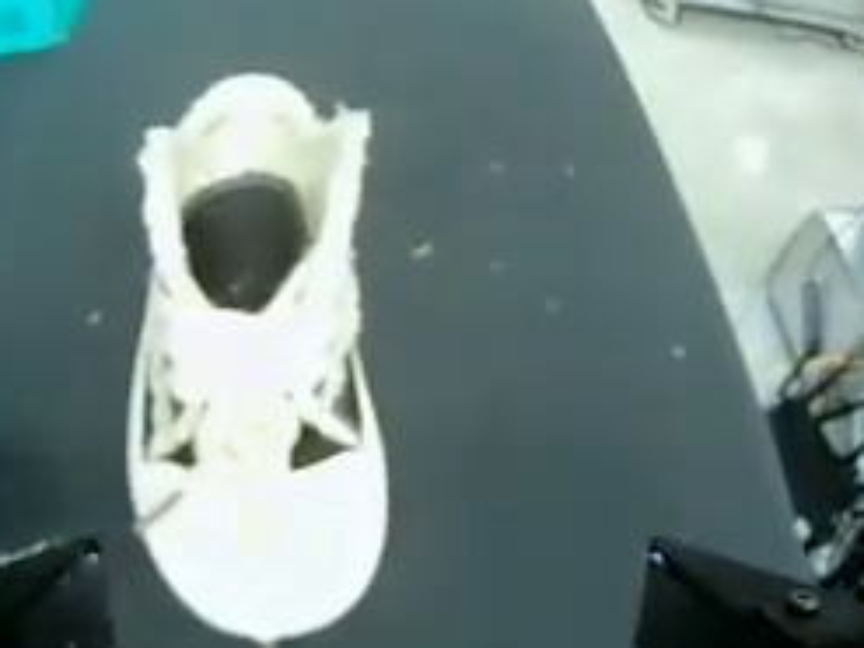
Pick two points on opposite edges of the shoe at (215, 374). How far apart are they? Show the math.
Real size ~ 8.1 cm
Opposite edges: (134, 374), (365, 374)
Apparent size = 365 - 134 = 231 px
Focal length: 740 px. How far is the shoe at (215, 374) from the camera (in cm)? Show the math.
Depth = focal length * real size / apparent size = 740 * 8.1 / 231 = 25.9 cm
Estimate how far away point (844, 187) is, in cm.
149.7
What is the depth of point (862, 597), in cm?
7.3
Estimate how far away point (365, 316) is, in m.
0.35
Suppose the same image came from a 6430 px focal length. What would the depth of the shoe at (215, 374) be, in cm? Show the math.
Depth = focal length * real size / apparent size = 6430 * 8.1 / 231 = 225.5 cm
